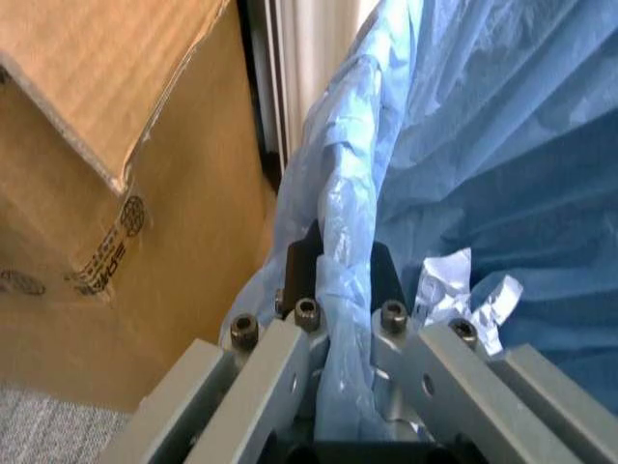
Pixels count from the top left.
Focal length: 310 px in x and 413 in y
the point at [592, 80] or the point at [488, 127] nearer to camera
point at [592, 80]
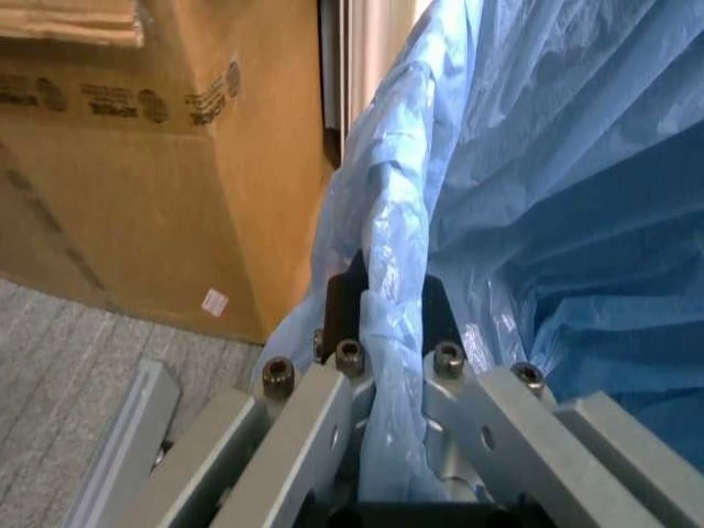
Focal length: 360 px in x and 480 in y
the point at [498, 296] or the point at [574, 69] nearer to camera
point at [574, 69]
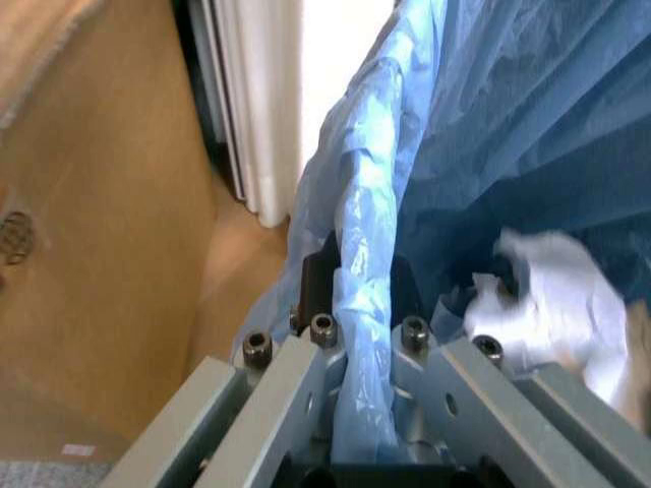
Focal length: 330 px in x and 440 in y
the point at [539, 435] or the point at [244, 147] nearer to camera
point at [539, 435]
